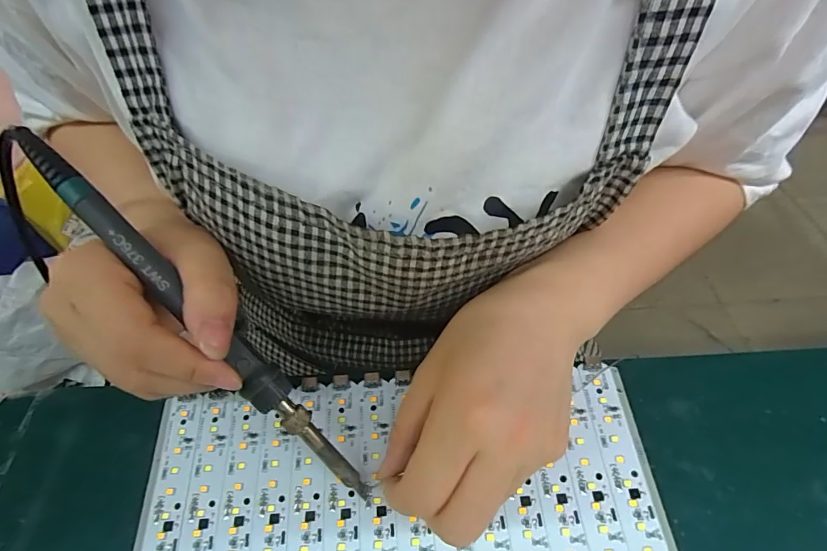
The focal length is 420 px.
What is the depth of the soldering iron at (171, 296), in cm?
18.0
